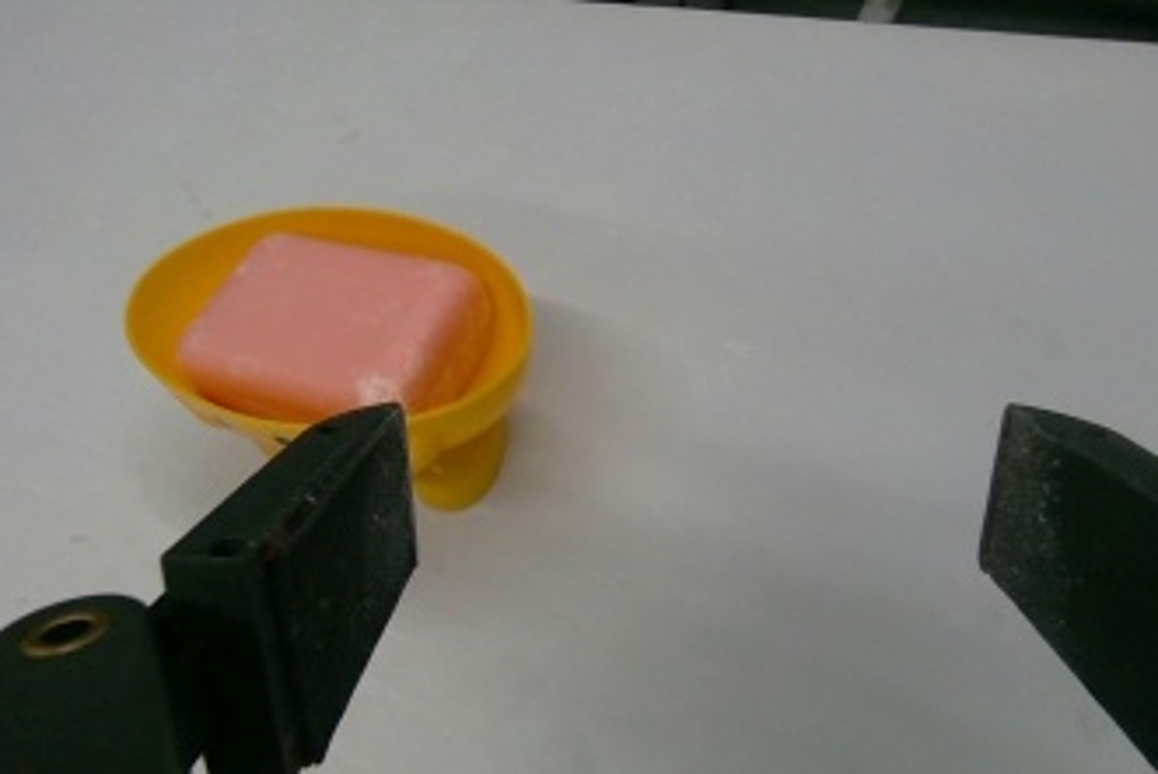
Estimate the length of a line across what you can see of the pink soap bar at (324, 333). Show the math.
Physical size ≈ 7.8 cm
Opposite edges: (203, 312), (479, 361)
Apparent size = √((479 − 203)² + (361 − 312)²) = 280 px
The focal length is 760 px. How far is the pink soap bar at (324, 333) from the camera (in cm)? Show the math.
Depth = focal length × physical size ÷ apparent size = 760 × 7.8 ÷ 280 = 21.2 cm
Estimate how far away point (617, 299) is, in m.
0.270
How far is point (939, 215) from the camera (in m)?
0.273
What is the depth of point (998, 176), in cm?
28.1
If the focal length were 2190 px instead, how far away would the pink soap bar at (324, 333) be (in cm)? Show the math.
Depth = focal length × physical size ÷ apparent size = 2190 × 7.8 ÷ 280 = 61.0 cm
